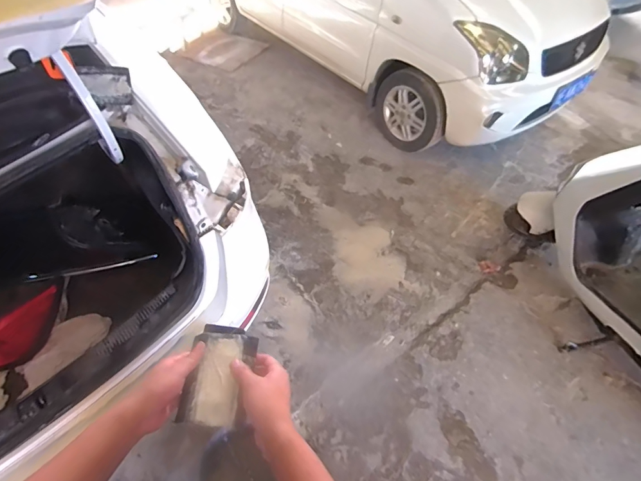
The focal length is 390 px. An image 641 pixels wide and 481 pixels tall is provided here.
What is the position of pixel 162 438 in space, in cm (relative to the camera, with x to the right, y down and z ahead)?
(-65.2, 81.3, 154.5)

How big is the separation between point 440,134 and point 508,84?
46.2 centimetres

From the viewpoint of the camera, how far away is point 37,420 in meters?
0.914

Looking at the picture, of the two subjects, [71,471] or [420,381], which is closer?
[71,471]

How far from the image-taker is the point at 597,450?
1.740 m

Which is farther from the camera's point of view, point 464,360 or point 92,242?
point 464,360

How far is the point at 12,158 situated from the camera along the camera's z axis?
79.7 cm

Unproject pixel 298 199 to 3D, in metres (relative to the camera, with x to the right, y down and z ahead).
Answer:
(-0.149, -0.271, 2.543)

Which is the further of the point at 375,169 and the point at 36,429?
the point at 375,169

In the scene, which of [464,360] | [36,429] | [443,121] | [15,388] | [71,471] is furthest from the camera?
[443,121]

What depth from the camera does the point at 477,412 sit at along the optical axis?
1799 mm

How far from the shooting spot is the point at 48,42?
1.541ft

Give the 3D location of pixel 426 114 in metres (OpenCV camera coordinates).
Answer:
(0.691, -0.837, 2.674)

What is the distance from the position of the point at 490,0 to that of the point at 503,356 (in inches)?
77.98

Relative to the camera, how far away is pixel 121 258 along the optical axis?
4.031 feet

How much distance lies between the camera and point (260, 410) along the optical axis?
0.525 meters

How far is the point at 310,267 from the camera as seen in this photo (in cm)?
216.1

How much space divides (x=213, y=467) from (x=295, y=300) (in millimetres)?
872

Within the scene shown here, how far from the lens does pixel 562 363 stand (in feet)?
6.472

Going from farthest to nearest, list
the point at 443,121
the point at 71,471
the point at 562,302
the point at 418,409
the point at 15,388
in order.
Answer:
the point at 443,121
the point at 562,302
the point at 418,409
the point at 15,388
the point at 71,471

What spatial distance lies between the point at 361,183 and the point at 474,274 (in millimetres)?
921

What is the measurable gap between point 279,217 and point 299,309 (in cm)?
66.3

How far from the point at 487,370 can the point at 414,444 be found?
21.10 inches
